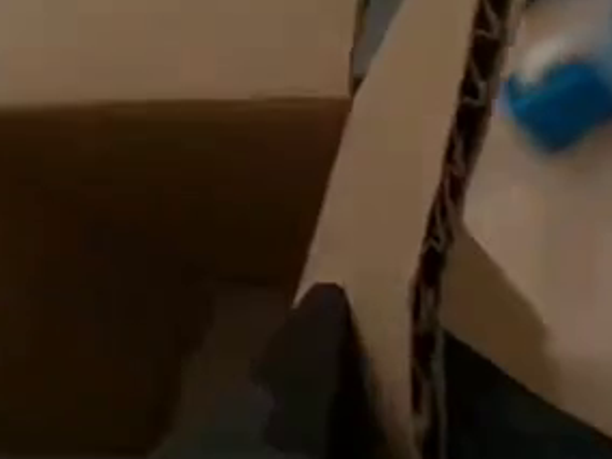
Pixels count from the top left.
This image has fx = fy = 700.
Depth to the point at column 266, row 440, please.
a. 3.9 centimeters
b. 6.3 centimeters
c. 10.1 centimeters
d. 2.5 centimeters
b
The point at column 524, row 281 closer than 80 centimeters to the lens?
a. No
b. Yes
b
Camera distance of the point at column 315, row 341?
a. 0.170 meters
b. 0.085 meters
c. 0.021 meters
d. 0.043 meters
b
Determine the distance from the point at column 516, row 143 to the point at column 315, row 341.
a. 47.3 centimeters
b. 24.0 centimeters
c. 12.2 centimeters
a
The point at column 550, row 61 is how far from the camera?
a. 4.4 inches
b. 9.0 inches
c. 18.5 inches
c
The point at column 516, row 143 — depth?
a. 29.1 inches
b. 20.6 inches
b
